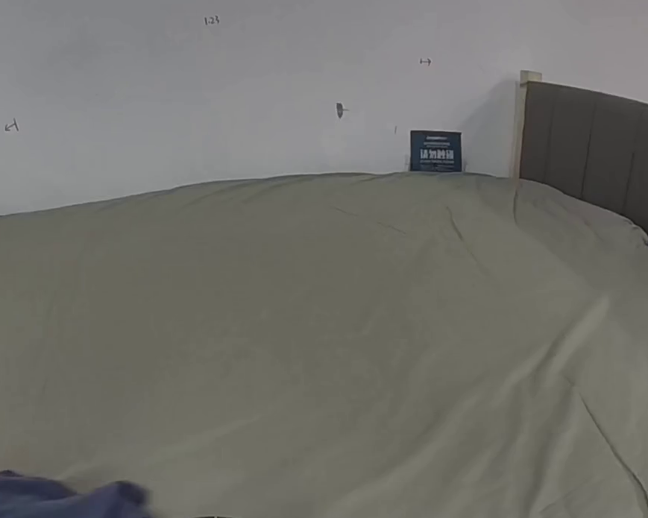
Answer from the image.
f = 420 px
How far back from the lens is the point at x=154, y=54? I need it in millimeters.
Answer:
Its depth is about 1054 mm.
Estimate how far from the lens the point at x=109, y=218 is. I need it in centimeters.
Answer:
Around 89 cm.
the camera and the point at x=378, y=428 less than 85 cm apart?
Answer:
Yep.
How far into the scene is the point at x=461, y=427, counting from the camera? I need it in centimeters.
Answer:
It's about 35 cm away.
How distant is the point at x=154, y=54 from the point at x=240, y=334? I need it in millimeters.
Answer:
Close to 960 mm.
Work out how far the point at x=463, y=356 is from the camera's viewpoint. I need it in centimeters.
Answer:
I'd say 45 cm.
